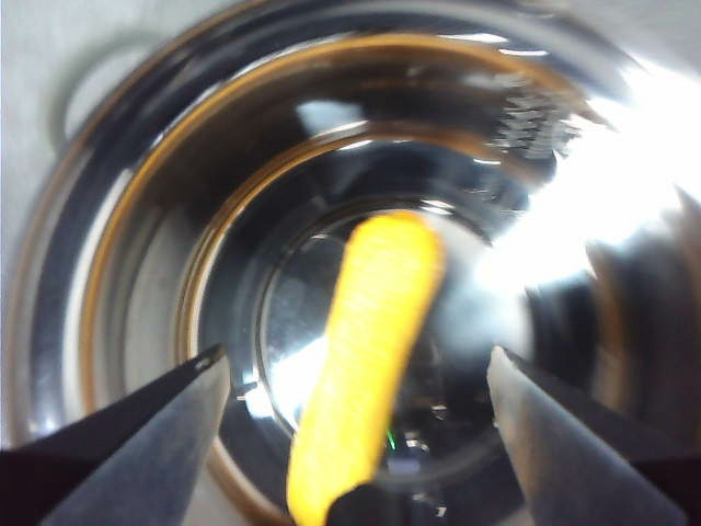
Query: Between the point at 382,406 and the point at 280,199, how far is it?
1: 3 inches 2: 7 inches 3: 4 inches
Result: 3
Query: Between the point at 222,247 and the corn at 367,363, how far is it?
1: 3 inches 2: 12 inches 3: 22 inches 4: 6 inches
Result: 1
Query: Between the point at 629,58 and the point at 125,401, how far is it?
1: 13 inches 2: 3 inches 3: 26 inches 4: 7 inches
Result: 4
